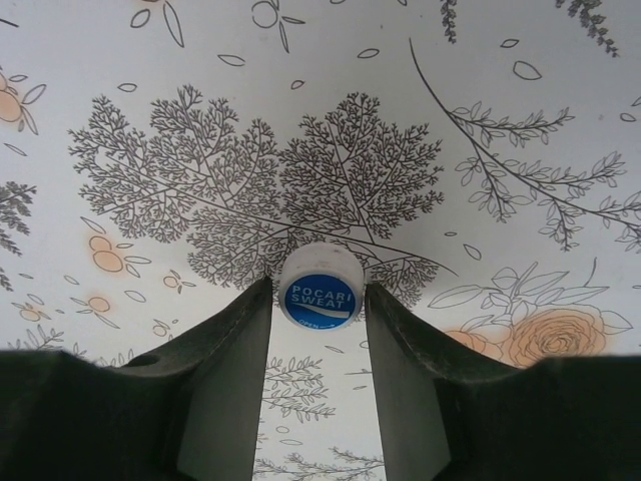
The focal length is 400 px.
### Pixel [245, 89] is less than 200 millimetres from camera, true? Write 1 for yes and 0 for no.
1

### The white cap at [321, 298] is less than 60 millimetres from camera, true? Write 1 for yes and 0 for no.
0

### Pixel [331, 311] is less than 60 millimetres from camera, true? Write 1 for yes and 0 for no.
0

### Pixel [135, 42] is less than 54 millimetres from camera, true? Write 1 for yes and 0 for no.
0

### Pixel [593, 34] is less than 71 millimetres from camera, true? Write 1 for yes and 0 for no.
0

